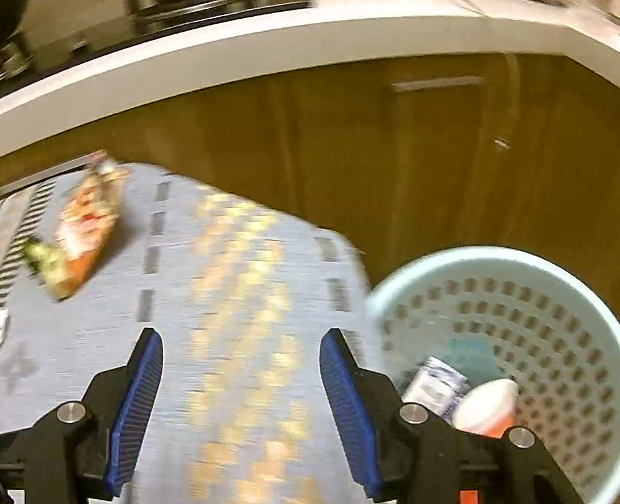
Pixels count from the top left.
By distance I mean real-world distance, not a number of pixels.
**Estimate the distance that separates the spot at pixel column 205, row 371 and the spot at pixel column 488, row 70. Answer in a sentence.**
The real-world distance between the spot at pixel column 205, row 371 and the spot at pixel column 488, row 70 is approximately 501 mm.

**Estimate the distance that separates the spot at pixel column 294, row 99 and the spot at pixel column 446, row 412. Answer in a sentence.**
The real-world distance between the spot at pixel column 294, row 99 and the spot at pixel column 446, row 412 is approximately 384 mm.

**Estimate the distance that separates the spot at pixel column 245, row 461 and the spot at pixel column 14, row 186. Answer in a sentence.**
The real-world distance between the spot at pixel column 245, row 461 and the spot at pixel column 14, row 186 is approximately 418 mm.

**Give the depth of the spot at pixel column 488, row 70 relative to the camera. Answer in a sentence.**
The camera's distance to the spot at pixel column 488, row 70 comes out to 444 mm.

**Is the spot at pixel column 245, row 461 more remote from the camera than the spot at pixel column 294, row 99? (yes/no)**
No.

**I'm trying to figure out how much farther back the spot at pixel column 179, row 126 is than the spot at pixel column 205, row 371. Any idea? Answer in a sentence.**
The depth of the spot at pixel column 179, row 126 exceeds that of the spot at pixel column 205, row 371 by 194 mm.

